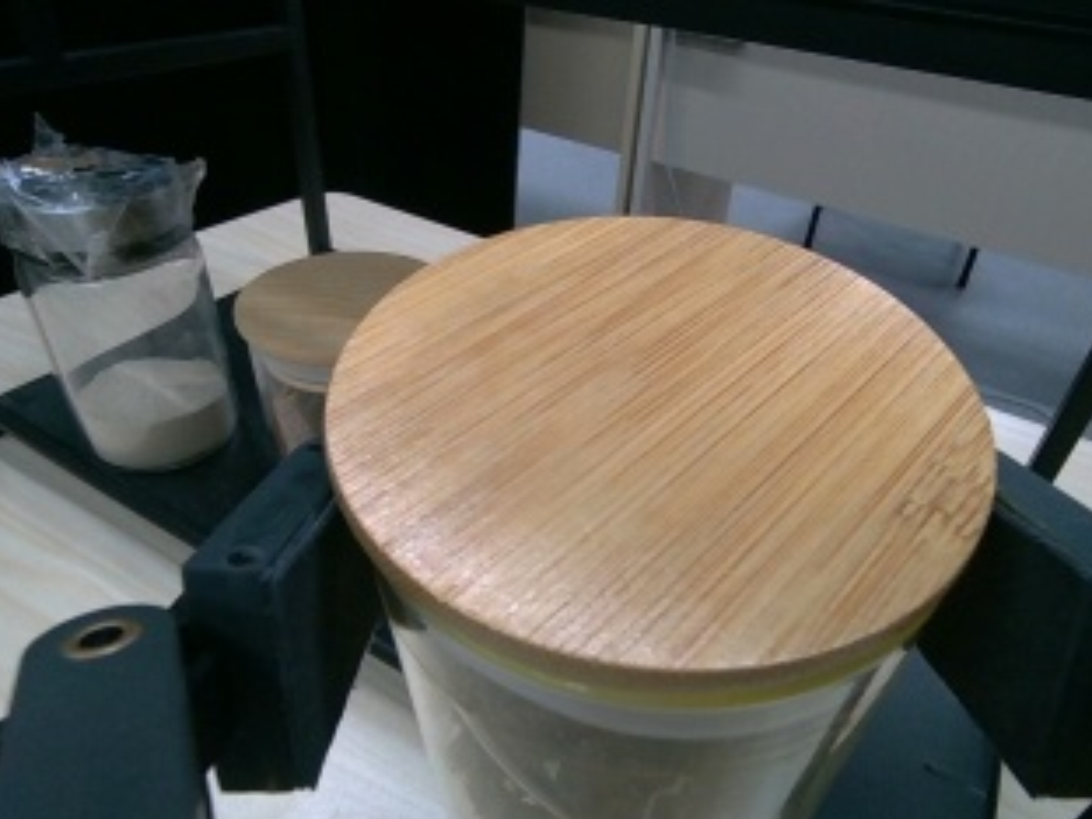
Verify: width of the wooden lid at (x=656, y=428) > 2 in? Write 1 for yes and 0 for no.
1
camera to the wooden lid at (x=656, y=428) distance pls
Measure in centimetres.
7.1
